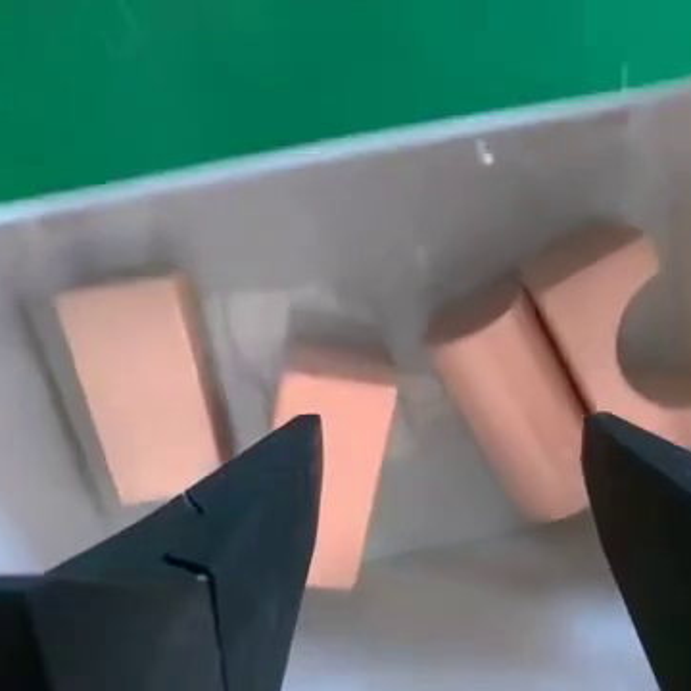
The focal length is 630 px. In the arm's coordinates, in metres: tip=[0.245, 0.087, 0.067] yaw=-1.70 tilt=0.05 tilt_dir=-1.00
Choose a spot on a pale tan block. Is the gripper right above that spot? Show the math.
Pale tan block: pixel (496, 361)
Where the gripper would land: (441, 340)
Offset right in the image ≈ 0.014 m
Offset up in the image ≈ -0.004 m
Image right, in the arm's axes = (cos(yaw), sin(yaw)) = (cos(-1.70), sin(-1.70)) = (-0.129, -0.992)
Image up, in the arm's axes = (-sin(yaw), cos(yaw)) = (0.992, -0.129)
Move = offset right × image right + offset up × image up = 0.014 × (-0.129, -0.992) + (-0.004) × (0.992, -0.129) = (-0.006, -0.013) m
Target = tip + move = (0.245, 0.087) + (-0.006, -0.013) = (0.239, 0.074) m
Length of the move = √((-0.006)² + (-0.013)²) = 0.014 m
Lined up (within 0.02 m)? 0.014 < 0.02, so yes
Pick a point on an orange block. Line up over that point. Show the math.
Orange block: pixel (129, 323)
Where the gripper would land: (441, 340)
Offset right in the image ≈ -0.081 m
Offset up in the image ≈ 0.006 m
Image right, in the arm's axes = (cos(yaw), sin(yaw)) = (cos(-1.70), sin(-1.70)) = (-0.129, -0.992)
Image up, in the arm's axes = (-sin(yaw), cos(yaw)) = (0.992, -0.129)
Move = offset right × image right + offset up × image up = -0.081 × (-0.129, -0.992) + 0.006 × (0.992, -0.129) = (0.016, 0.080) m
Target = tip + move = (0.245, 0.087) + (0.016, 0.080) = (0.261, 0.167) m
Length of the move = √(0.016² + 0.080²) = 0.082 m
Lined up before moving (within 0.02 m)? 0.082 ≥ 0.02, so no
